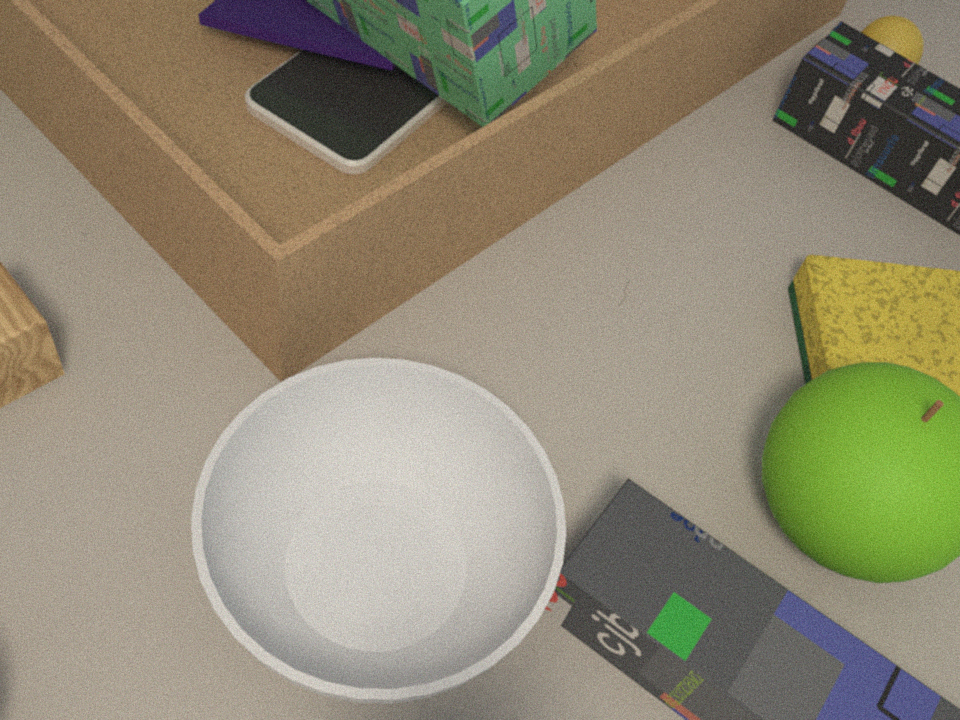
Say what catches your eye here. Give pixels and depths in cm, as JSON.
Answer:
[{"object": "bowl", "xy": [378, 530], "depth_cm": 37.1}]

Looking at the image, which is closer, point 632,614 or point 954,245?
point 632,614

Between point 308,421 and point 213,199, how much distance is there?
8.4 centimetres

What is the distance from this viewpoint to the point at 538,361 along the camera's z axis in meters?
0.427

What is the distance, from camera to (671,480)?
404 mm

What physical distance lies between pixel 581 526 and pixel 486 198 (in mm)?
139

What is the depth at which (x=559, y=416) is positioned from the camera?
0.413 metres

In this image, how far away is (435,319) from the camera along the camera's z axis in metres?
0.432

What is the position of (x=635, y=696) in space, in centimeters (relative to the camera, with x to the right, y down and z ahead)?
(5.3, 11.5, 35.3)

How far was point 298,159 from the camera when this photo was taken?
0.469 m

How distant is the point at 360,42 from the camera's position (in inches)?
18.73

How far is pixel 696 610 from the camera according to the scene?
0.335 m

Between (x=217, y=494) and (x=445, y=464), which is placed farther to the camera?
(x=445, y=464)

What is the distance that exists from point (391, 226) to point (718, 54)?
0.214 meters

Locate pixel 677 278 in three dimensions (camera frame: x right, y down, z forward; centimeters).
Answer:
(8.9, -3.7, 46.3)

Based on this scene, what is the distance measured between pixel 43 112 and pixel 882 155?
0.389 meters

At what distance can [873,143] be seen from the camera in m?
0.502

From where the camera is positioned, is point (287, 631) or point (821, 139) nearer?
point (287, 631)
